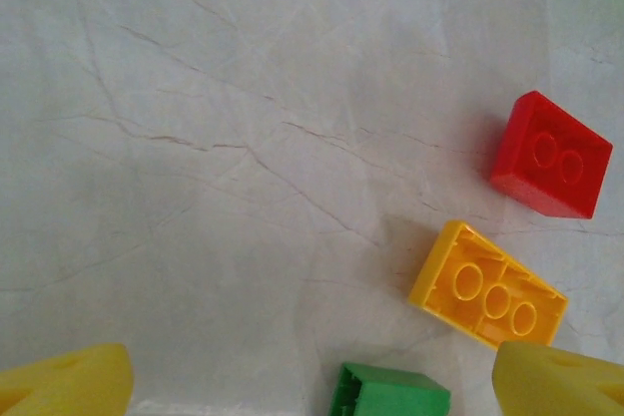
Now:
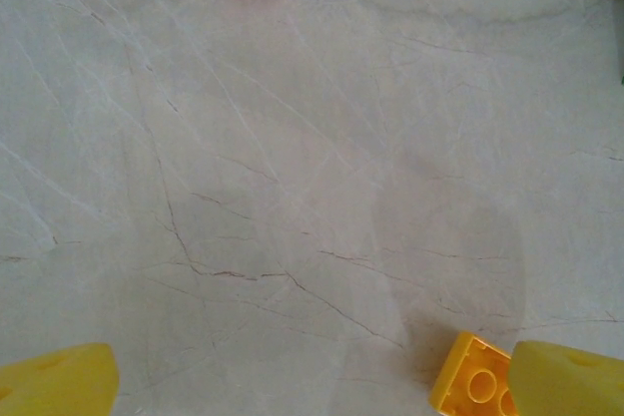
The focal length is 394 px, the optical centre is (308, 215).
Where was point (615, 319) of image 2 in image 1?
[585, 229]
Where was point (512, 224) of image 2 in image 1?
[496, 118]
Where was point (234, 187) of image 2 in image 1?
[178, 26]
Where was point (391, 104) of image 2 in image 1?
out of view
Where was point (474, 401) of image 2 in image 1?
[459, 298]
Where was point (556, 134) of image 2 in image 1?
[544, 23]
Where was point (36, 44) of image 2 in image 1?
out of view
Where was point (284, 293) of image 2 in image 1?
[241, 171]
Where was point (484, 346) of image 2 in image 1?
[473, 236]
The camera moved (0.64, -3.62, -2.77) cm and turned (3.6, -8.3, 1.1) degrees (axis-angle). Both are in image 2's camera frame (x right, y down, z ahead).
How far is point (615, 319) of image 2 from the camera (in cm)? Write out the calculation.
In image 1: (585, 229)
Lens distortion: small
Corrected for the turn = (585, 229) rotated by (-3.6, 8.3, -1.1) degrees = (683, 251)
Shift in x = 683 - 615 = 68 px
Pixels from centre = 683 - 308 = 375 px
Depth = (focal length * move right - pixels from centre * move ahead) / shift = (394 * 0.64 - 375 * (-2.77)) / 68 = (252.16 - (-1038.75)) / 68 = 1290.91 / 68 = 19.0 cm
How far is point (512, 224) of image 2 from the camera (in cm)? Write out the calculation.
In image 1: (496, 118)
Lens distortion: small
Corrected for the turn = (496, 118) rotated by (-3.6, 8.3, -1.1) degrees = (567, 132)
Shift in y = 132 - 224 = -92 px
Pixels from centre = 132 - 215 = -83 px
Depth = (focal length * move down - pixels from centre * move ahead) / shift = (394 * (-3.62) - (-83) * (-2.77)) / (-92) = (-1426.28 - 229.91) / (-92) = -1656.19 / (-92) = 18.0 cm
